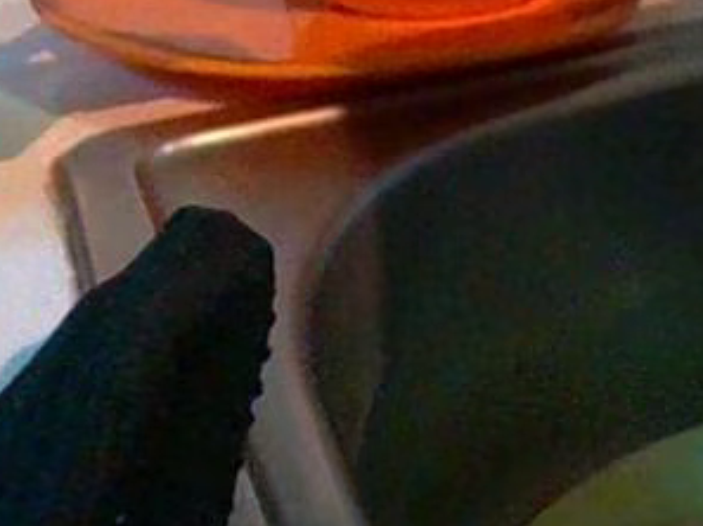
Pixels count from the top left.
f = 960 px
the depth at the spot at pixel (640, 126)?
0.311 m.
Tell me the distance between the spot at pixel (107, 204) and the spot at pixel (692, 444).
0.240 m.
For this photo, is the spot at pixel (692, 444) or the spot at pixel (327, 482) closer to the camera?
The spot at pixel (327, 482).
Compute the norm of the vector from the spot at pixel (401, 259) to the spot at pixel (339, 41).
0.094 m.
